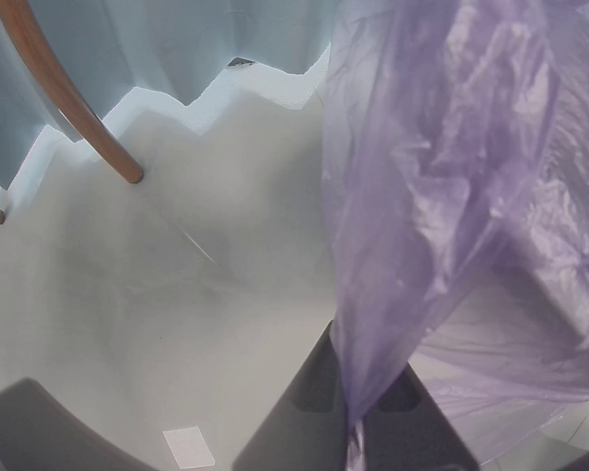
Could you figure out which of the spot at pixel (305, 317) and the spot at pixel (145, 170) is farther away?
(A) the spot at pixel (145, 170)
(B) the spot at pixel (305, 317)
A
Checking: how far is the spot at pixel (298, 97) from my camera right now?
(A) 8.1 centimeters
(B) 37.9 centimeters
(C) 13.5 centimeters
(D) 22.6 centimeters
B
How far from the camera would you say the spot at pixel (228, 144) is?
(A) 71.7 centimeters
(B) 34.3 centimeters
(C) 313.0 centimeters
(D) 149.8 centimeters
B
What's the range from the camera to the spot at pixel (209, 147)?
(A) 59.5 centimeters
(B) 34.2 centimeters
B
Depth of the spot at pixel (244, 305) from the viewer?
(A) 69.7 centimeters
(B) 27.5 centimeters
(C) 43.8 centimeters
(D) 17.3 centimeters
B
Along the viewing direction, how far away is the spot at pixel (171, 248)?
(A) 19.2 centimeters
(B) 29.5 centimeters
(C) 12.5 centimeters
B
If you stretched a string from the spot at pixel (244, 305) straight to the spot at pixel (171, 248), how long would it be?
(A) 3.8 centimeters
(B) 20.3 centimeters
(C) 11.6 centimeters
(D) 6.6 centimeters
C
